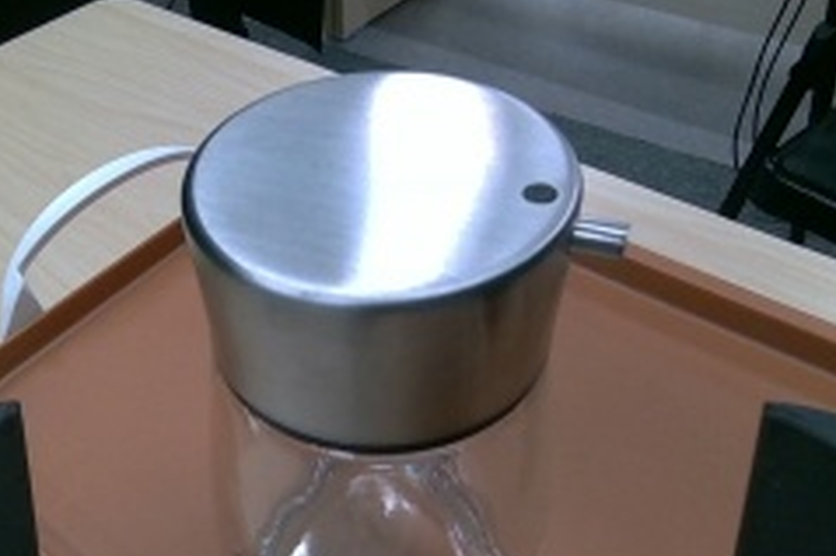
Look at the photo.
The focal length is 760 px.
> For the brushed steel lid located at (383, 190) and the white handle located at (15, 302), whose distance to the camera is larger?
white handle
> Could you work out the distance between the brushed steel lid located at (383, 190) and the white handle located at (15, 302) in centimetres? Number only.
15.1
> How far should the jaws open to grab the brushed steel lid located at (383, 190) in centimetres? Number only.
4.3
